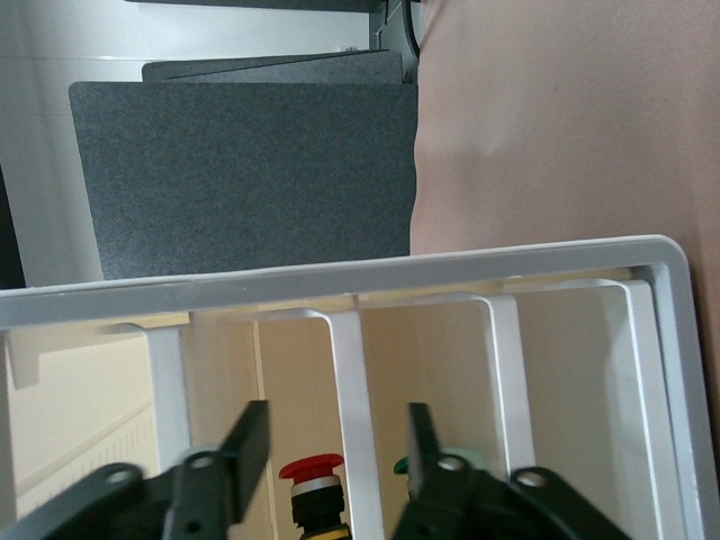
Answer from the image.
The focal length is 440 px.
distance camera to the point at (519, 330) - 0.183m
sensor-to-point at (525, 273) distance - 0.177m
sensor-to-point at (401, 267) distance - 0.168m
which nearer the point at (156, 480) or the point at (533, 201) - the point at (156, 480)
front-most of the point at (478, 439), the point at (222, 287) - the point at (222, 287)
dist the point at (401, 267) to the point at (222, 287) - 0.067m
